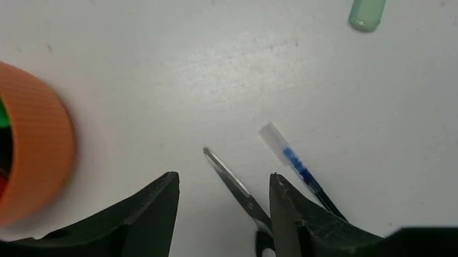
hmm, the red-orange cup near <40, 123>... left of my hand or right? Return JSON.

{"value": "left"}

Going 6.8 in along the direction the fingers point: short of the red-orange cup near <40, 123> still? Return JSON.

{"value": false}

